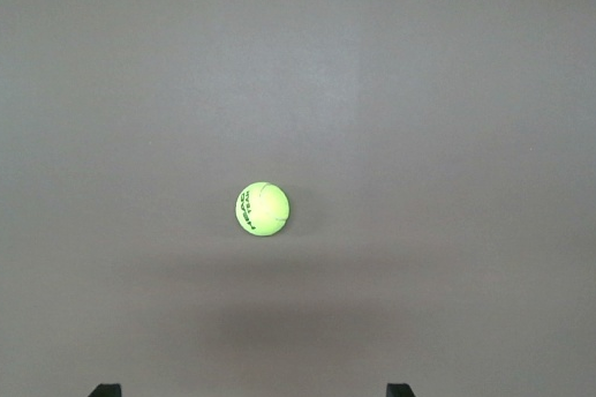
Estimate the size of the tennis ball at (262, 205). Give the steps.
True size ≈ 6.5 cm
Edges: (262, 182), (262, 236)
Apparent size = 236 − 182 = 54 px
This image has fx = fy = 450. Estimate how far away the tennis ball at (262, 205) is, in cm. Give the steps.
Distance = focal length × true size ÷ apparent size = 450 × 6.5 ÷ 54 = 54.2 cm
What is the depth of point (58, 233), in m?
0.604
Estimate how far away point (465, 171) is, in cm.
57.8
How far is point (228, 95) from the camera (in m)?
0.573
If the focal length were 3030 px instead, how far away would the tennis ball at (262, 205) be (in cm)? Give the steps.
Distance = focal length × true size ÷ apparent size = 3030 × 6.5 ÷ 54 = 364.7 cm
